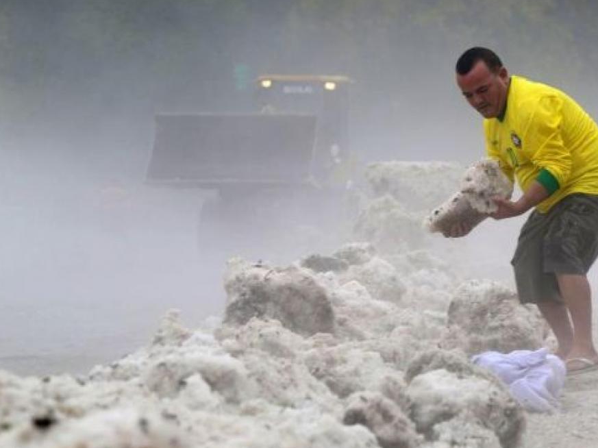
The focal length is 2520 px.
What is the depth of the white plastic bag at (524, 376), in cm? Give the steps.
Edges: (487, 351), (552, 411)
Actual size ≈ 36.6 cm
Apparent size = √((552 - 487)² + (411 - 351)²) = 88 px
Depth = focal length · actual size / apparent size = 2520 · 36.6 / 88 = 1048.1 cm
